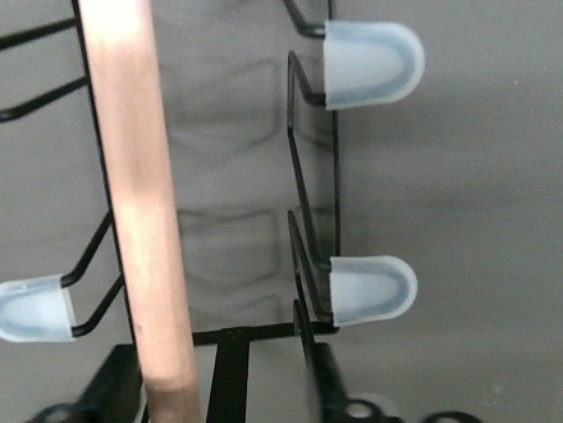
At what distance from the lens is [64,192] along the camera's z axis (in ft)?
0.948

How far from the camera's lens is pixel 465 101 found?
0.920 feet

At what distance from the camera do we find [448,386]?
13.71 inches

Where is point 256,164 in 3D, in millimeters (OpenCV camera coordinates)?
(-15, -27, 288)

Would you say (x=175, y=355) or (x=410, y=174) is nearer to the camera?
(x=175, y=355)

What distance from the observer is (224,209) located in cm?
29.7

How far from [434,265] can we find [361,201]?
64 millimetres

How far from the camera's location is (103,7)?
0.092 meters

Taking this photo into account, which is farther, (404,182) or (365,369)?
(365,369)

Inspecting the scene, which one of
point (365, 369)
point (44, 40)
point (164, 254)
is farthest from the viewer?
point (365, 369)

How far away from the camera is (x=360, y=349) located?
0.335 m

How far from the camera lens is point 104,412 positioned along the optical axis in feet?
0.401

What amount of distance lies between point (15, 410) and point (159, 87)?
335mm

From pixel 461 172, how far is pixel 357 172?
6.1 cm

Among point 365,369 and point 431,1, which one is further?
point 365,369

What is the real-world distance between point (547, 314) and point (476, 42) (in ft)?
0.597

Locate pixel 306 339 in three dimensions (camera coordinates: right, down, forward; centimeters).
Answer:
(1.4, 7.3, 28.8)

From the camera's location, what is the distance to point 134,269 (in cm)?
11.1

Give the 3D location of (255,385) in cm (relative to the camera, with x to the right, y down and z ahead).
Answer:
(-1.8, 11.9, 34.2)

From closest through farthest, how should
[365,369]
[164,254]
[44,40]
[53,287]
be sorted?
1. [164,254]
2. [53,287]
3. [44,40]
4. [365,369]

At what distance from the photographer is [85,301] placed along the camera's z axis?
31.5 centimetres

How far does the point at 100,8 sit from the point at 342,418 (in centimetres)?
10.1

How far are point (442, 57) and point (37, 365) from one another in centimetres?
32.2
